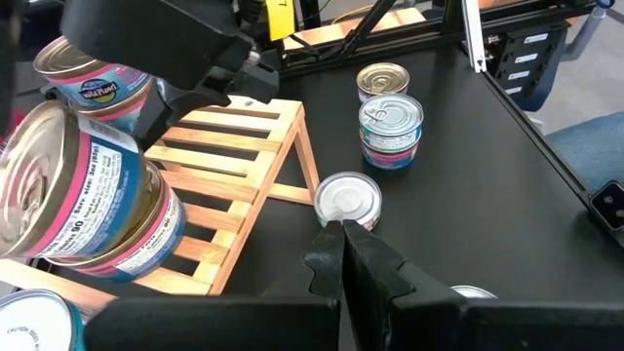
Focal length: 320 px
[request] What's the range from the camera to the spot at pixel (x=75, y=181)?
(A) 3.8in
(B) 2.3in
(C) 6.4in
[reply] C
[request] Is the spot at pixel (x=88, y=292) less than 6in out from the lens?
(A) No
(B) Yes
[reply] A
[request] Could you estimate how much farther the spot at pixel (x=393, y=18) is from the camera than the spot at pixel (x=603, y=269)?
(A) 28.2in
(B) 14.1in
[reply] B
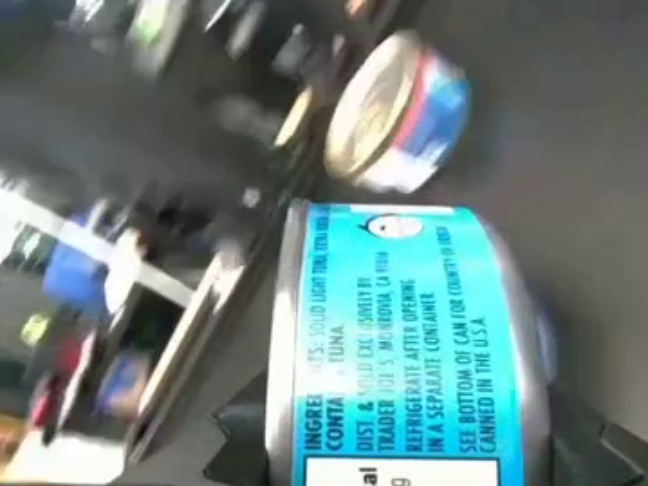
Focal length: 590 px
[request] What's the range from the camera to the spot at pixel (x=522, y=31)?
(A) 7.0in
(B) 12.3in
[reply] B
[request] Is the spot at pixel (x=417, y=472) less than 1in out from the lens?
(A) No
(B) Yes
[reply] A
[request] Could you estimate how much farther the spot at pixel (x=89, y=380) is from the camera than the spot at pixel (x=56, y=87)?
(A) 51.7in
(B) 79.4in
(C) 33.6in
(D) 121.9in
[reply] B
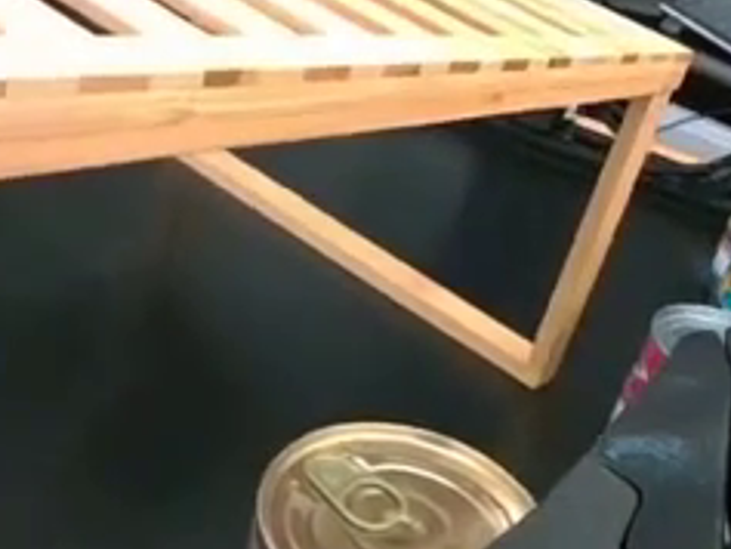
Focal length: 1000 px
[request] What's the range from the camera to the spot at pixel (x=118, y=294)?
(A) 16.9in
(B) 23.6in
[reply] A
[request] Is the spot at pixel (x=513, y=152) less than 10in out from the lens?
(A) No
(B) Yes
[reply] A
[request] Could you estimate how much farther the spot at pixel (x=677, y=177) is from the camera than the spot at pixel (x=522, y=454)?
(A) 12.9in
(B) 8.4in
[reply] A
